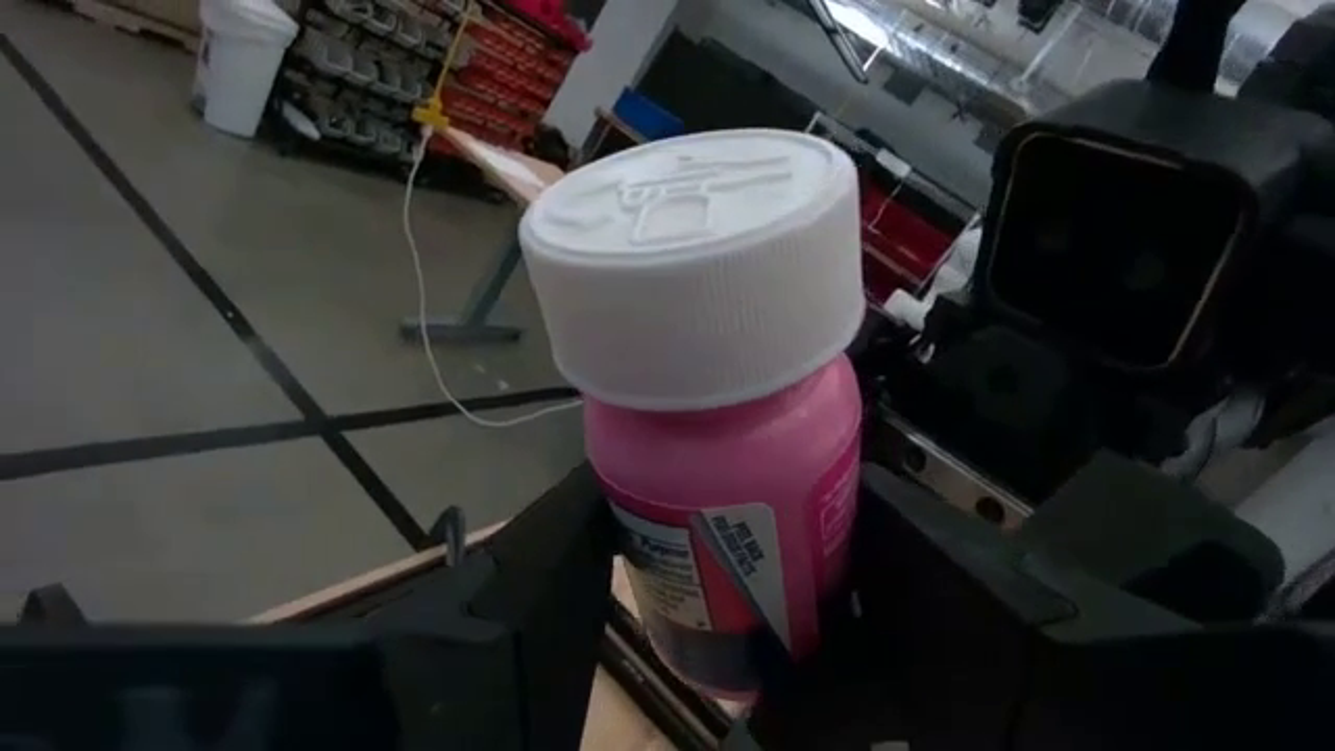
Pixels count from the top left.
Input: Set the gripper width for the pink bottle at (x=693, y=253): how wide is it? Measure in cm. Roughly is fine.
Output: 4 cm
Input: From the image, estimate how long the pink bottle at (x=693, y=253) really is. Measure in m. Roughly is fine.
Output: 0.07 m
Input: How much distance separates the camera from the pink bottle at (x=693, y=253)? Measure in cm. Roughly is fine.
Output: 6 cm
